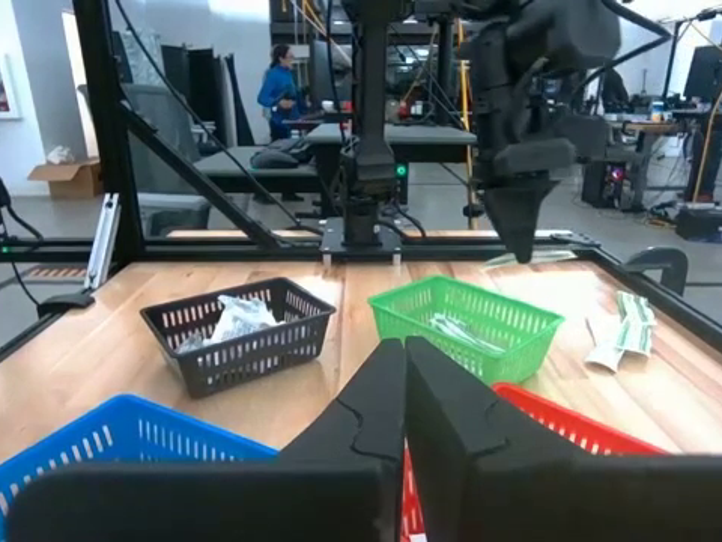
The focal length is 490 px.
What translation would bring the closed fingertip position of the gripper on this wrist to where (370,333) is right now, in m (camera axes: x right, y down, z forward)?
(0.000, 0.050, 0.429)

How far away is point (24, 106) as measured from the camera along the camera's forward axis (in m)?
3.62

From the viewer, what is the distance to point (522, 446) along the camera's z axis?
6.1 cm

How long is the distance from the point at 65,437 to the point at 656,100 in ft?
13.97

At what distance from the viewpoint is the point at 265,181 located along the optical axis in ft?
4.24

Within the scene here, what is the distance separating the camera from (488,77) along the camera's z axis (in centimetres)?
43.0

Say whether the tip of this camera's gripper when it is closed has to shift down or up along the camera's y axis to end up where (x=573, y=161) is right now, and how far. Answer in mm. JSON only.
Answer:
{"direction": "up", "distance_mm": 101}

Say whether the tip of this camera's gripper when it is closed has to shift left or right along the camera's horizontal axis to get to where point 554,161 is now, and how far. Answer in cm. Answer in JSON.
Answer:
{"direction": "right", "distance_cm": 13.6}

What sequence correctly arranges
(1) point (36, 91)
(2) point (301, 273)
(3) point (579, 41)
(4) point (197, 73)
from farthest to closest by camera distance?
(1) point (36, 91), (4) point (197, 73), (2) point (301, 273), (3) point (579, 41)

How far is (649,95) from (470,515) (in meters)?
4.43

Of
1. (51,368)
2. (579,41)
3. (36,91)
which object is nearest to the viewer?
(579,41)

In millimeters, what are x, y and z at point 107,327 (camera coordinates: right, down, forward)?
(-286, 64, 549)

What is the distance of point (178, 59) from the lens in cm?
322.3

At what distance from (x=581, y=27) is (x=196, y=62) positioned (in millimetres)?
3398

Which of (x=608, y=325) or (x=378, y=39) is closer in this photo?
(x=608, y=325)

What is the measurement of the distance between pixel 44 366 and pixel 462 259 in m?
0.57

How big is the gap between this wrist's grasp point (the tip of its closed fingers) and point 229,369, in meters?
0.35

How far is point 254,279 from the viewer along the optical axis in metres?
0.70

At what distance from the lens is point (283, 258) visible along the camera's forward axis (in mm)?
778

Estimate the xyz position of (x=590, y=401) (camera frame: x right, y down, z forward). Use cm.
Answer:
(19.8, 11.2, 41.8)

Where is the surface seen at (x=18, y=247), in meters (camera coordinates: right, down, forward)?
(-0.537, -0.037, 0.761)

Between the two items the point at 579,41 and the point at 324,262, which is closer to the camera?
the point at 579,41

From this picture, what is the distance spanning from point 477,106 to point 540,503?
442 mm

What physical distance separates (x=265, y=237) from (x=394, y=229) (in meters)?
0.21

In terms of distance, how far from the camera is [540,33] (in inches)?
14.67

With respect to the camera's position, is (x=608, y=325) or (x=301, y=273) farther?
(x=301, y=273)

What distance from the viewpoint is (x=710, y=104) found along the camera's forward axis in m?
3.38
